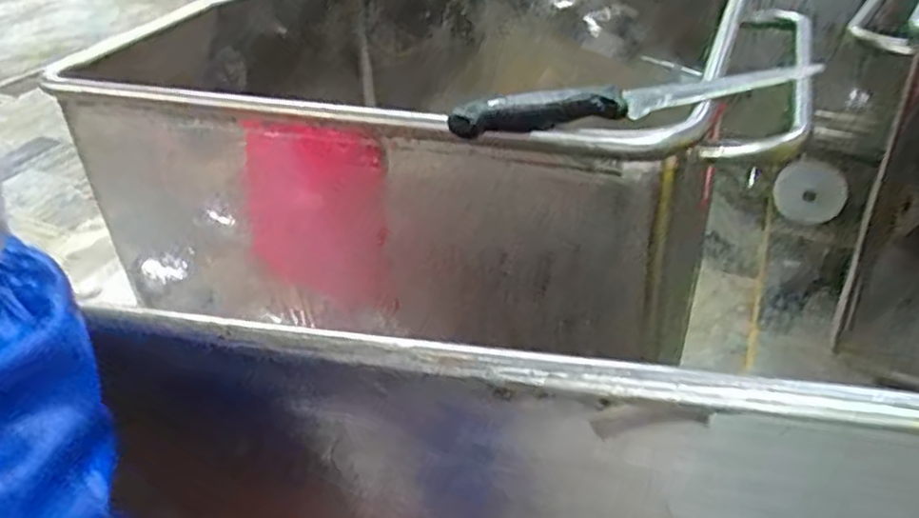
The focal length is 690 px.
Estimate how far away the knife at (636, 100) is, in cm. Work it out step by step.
Edges: (447, 114), (822, 69)
Real span across the view ≈ 29.0 cm
Span in pixels = √((822 - 447)² + (114 - 69)²) = 378 px
Depth = focal length × real span / span in pixels = 690 × 29.0 / 378 = 52.9 cm
